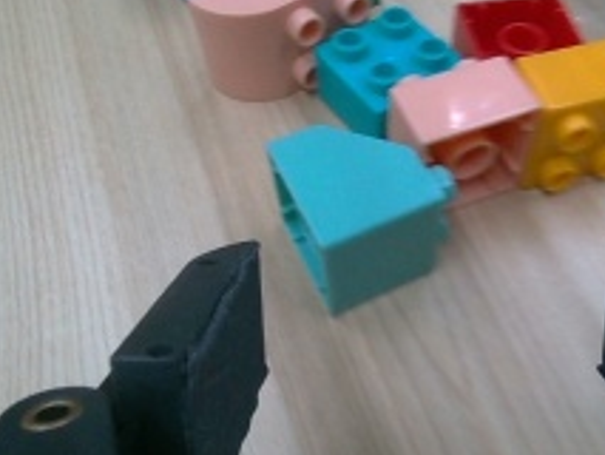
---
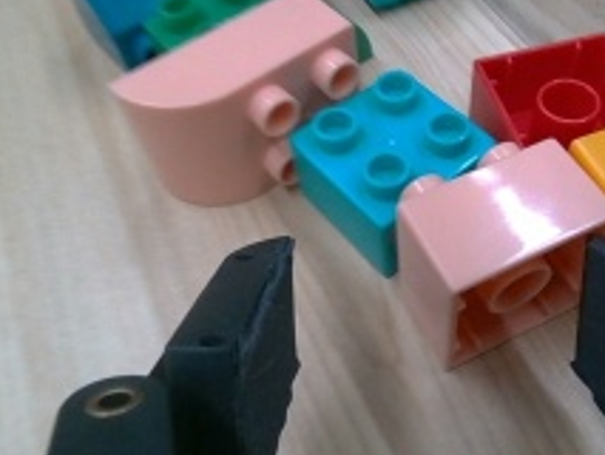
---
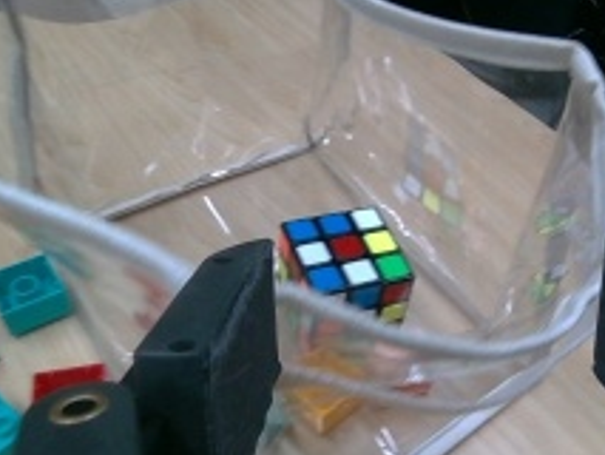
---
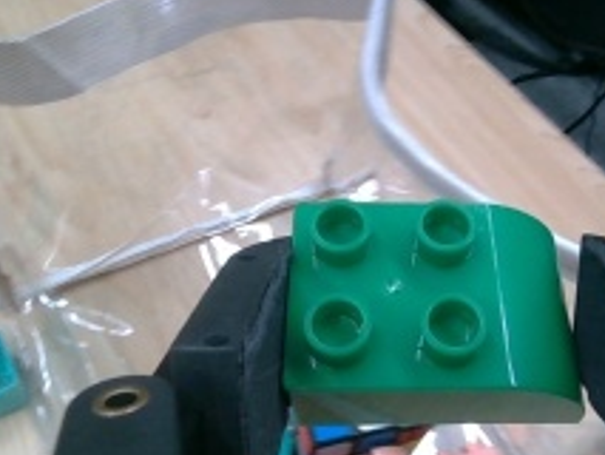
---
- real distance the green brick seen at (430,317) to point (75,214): 332 mm
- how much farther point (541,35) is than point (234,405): 1570 mm
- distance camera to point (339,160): 426 mm
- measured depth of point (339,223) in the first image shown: 128 mm
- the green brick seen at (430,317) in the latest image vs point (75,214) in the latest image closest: The green brick seen at (430,317) in the latest image
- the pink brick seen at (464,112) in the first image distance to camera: 142 mm
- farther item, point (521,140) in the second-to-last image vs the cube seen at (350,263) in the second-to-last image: Point (521,140) in the second-to-last image
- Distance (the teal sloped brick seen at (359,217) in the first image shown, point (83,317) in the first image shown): 76 mm
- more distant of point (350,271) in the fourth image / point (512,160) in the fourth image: Point (512,160) in the fourth image
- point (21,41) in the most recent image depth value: 202 mm
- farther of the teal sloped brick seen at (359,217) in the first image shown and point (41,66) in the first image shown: Point (41,66) in the first image shown
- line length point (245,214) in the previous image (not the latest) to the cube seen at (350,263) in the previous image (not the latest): 125 mm
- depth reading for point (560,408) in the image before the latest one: 325 mm
